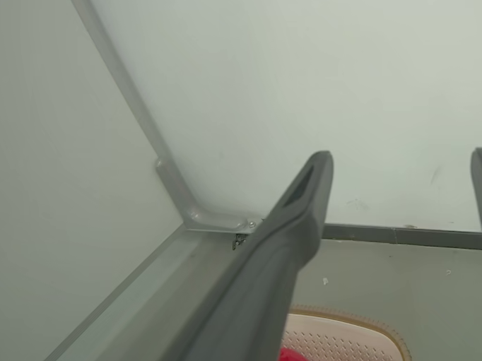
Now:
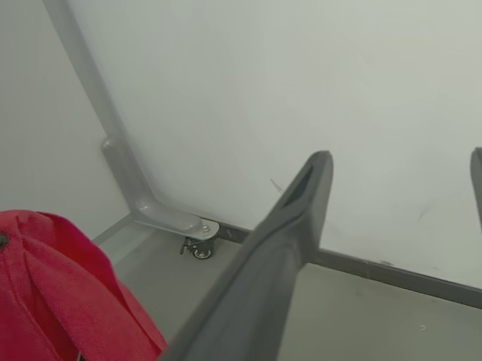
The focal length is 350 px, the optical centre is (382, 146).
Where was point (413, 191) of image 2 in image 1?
[423, 158]
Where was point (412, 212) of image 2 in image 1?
[425, 177]
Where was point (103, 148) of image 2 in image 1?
[156, 168]
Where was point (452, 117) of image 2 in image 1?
[445, 91]
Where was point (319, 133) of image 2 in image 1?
[340, 123]
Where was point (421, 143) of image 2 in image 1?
[424, 117]
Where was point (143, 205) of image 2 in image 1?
[193, 213]
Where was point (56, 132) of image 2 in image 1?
[118, 158]
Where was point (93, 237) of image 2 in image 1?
[156, 246]
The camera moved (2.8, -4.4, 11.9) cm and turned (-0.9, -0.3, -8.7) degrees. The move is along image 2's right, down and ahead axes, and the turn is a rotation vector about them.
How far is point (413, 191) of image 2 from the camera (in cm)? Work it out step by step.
Same point in image 1: (423, 158)
Lens distortion: small
Without the rotation = (423, 158) rotated by (0.9, 0.3, 8.7) degrees = (423, 159)
Shift in y = 159 - 191 = -32 px
Pixels from centre = 159 - 146 = 13 px
Depth = (focal length * move down - pixels from centre * move ahead) / shift = (350 * (-4.4) - 13 * 11.9) / (-32) = (-1540 - 154.7) / (-32) = -1694.7 / (-32) = 53.0 cm
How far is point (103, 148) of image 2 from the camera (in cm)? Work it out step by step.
Same point in image 1: (156, 168)
Lens distortion: too large to triangulate
Depth by eye: about 64.7 cm
